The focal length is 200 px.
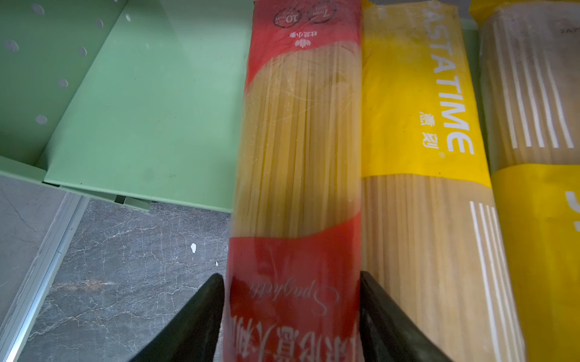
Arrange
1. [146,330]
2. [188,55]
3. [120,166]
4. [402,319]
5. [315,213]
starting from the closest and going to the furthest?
[402,319], [315,213], [120,166], [188,55], [146,330]

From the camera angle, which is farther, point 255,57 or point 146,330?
point 146,330

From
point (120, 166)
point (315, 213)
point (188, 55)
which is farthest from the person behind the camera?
point (188, 55)

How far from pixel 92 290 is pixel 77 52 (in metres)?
0.230

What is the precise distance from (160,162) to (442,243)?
170mm

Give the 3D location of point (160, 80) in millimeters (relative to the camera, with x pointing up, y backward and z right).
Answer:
(69, -160, -102)

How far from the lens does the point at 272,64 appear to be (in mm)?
130

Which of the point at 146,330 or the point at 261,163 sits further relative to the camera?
the point at 146,330

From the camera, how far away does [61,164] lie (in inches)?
5.43

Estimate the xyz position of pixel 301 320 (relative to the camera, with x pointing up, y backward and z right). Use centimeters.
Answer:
(-5.4, -7.9, 0.5)

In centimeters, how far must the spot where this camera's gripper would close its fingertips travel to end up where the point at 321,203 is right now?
4.0

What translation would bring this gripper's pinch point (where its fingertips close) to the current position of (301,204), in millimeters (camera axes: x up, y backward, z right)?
(36, -1, 5)

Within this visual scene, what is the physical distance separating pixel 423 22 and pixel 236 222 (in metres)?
0.179

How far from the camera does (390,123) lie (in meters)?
0.118

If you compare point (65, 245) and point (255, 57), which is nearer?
point (255, 57)

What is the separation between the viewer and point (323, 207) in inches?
3.74

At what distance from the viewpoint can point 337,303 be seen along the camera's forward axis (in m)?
0.081

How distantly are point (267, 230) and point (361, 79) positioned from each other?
0.361ft

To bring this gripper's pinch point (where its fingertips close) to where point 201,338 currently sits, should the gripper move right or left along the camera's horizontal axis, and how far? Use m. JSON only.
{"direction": "left", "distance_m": 0.033}

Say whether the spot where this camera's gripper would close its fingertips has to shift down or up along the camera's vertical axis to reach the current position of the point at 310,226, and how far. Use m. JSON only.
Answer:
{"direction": "up", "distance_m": 0.028}

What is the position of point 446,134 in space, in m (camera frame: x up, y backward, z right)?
(0.020, -0.113, 0.087)

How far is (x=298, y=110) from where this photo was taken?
0.114 metres

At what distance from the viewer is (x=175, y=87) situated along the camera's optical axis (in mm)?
158

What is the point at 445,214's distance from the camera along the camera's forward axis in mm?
99

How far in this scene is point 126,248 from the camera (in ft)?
0.790

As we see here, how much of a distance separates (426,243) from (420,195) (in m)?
0.022

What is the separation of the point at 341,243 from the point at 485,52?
0.186 m
